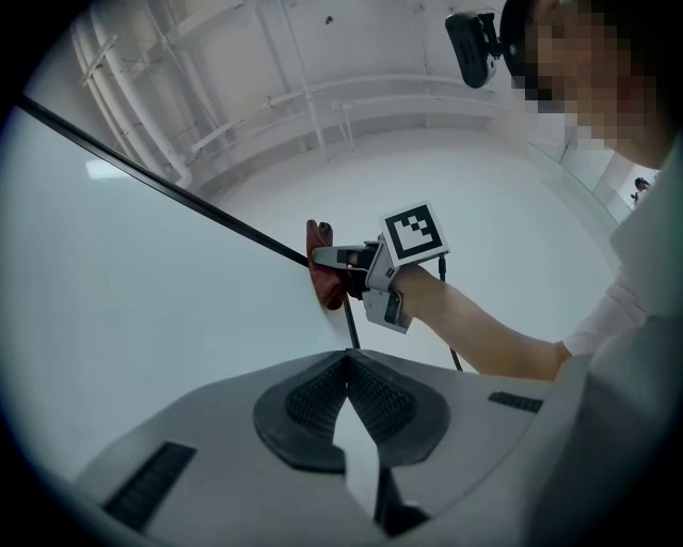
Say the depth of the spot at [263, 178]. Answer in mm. about 1390 millimeters
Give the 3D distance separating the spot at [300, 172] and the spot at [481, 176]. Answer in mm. about 1392 millimeters
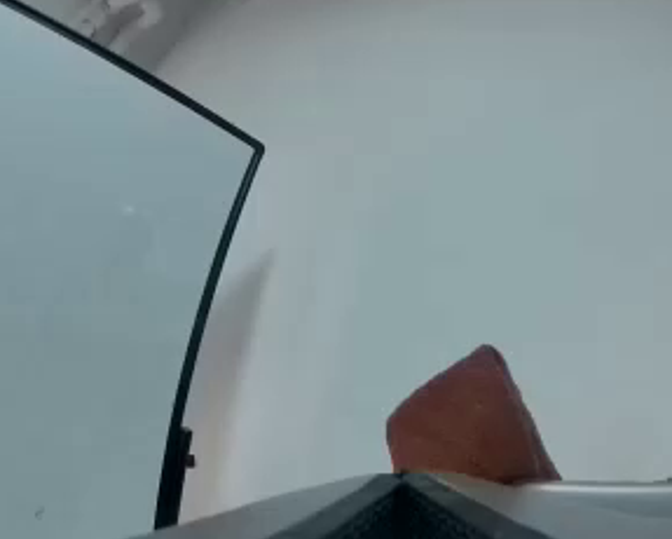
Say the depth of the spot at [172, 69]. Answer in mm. about 1777 millimeters
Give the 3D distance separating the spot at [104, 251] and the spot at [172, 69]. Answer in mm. about 1682 millimeters
